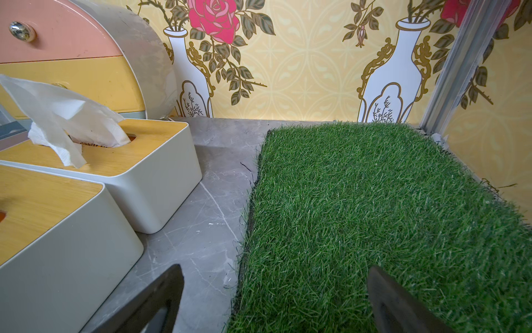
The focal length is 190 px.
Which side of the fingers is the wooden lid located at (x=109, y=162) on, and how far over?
19 centimeters left
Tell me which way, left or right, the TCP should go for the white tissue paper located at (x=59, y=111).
Left
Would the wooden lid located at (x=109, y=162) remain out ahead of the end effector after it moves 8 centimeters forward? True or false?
True
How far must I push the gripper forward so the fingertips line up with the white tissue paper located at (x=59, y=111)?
13 centimeters
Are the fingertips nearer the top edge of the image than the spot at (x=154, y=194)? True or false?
False
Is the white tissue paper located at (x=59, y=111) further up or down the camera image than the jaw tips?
Up
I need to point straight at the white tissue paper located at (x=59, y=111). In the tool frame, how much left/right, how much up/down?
21 centimeters left / 5 centimeters up
